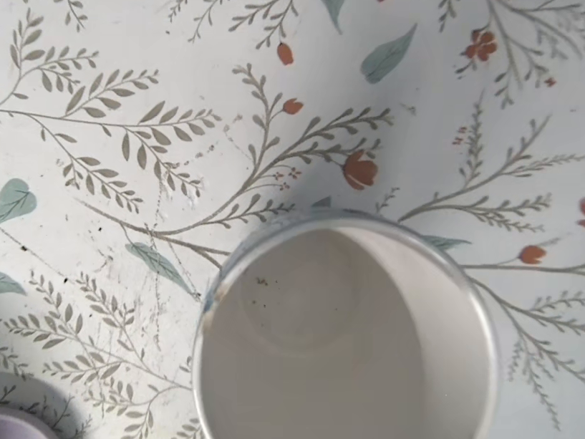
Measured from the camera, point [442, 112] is 9 in away.
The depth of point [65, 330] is 9 in.
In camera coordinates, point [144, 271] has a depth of 9 in.
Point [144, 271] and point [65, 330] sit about 2 in from each other.
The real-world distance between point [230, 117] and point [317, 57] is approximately 2 in.
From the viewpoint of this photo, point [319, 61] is 9 in away.
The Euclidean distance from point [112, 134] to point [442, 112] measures 6 in.
